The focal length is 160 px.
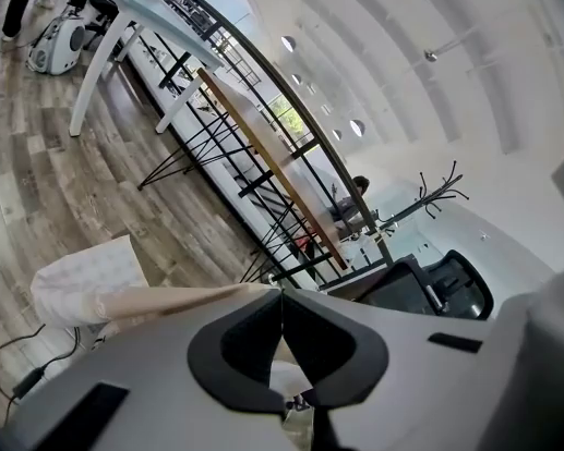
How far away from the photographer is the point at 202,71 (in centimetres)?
40.9

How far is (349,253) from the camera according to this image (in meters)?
1.074

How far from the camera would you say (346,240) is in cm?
110.9

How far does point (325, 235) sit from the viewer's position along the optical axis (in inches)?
26.81
